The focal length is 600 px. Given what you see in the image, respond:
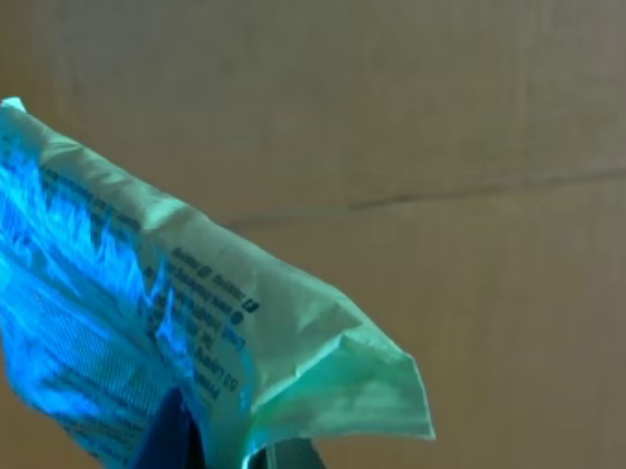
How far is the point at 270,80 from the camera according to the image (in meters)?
0.222

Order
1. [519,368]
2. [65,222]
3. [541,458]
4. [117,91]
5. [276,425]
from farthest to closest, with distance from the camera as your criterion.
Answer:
[541,458] > [519,368] > [117,91] > [65,222] > [276,425]

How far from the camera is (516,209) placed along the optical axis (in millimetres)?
253

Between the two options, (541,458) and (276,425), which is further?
(541,458)

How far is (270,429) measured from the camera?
7.7 centimetres

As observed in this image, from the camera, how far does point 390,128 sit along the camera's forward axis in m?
0.234

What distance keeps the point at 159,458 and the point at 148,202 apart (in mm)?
42

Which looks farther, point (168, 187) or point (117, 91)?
point (168, 187)

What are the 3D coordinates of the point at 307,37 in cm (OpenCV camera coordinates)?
(-0.2, -7.1, 21.4)

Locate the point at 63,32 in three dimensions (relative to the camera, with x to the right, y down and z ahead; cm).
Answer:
(-9.2, -7.5, 20.8)

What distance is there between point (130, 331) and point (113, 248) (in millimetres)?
14

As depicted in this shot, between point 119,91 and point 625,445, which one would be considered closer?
point 119,91

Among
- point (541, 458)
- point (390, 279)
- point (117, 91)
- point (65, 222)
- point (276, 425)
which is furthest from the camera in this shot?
point (541, 458)

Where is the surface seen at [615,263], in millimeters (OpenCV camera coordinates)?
(122, 11, 264)

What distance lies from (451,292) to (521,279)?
29mm

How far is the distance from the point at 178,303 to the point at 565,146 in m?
0.196

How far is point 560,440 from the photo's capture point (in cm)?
31.8

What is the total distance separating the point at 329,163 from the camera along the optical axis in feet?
0.787

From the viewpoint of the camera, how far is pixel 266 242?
25.8 centimetres

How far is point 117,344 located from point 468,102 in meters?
0.173

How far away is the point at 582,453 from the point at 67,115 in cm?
29.2

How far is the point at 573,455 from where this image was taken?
1.058ft

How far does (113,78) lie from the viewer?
0.715 feet
